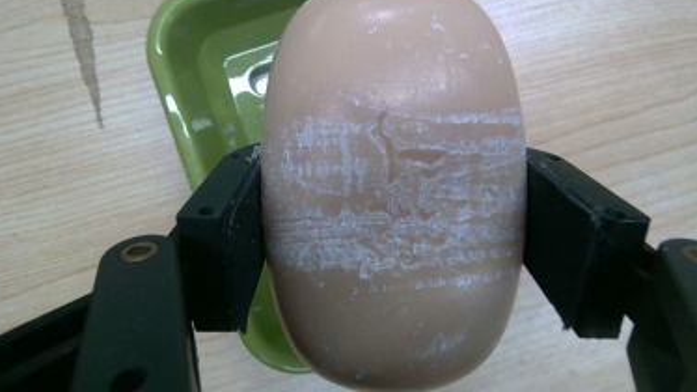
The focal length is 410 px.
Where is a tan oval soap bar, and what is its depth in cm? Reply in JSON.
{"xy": [394, 159], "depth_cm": 6.9}
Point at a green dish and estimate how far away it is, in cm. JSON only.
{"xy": [218, 23], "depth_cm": 13.9}
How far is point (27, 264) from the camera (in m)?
0.162
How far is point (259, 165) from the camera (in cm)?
8.6
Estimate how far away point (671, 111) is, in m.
0.163
